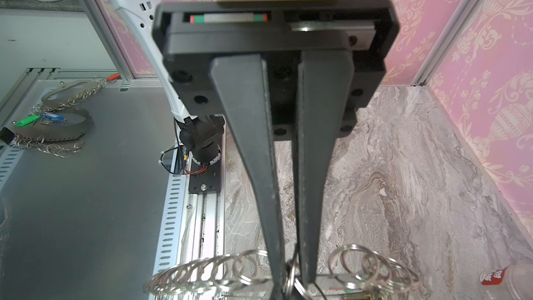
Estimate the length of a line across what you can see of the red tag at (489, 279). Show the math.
Physical size ≈ 4.3 cm
Edges: (481, 282), (503, 275)
Size in pixels = √((503 − 481)² + (282 − 275)²) = 23 px
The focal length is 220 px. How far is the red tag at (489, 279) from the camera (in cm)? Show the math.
Distance from the camera = focal length × physical size ÷ size in pixels = 220 × 4.3 ÷ 23 = 41.1 cm
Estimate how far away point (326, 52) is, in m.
0.087
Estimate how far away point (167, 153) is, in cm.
56.4
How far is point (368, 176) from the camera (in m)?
0.588
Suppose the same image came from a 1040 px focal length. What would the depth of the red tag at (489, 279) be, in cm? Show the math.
Distance from the camera = focal length × physical size ÷ size in pixels = 1040 × 4.3 ÷ 23 = 194.4 cm
